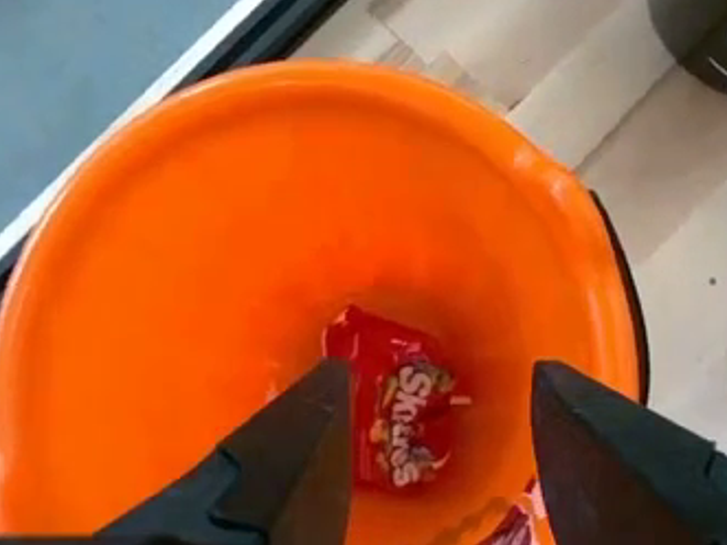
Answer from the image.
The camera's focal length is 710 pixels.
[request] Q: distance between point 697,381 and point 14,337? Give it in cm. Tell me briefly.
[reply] The direct distance between point 697,381 and point 14,337 works out to 24.9 cm.
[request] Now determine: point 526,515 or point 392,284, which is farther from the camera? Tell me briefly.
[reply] Ranking point 526,515 and point 392,284 by depth, the farther comes out as point 392,284.
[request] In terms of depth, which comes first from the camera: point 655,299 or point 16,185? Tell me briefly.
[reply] The nearer to the camera, of point 655,299 and point 16,185, is point 655,299.
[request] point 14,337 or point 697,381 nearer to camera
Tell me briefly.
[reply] Looking at point 14,337 and point 697,381, what sits nearer the lens is point 14,337.
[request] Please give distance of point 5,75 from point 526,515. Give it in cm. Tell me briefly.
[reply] The straight-line distance between point 5,75 and point 526,515 is 146.1 cm.
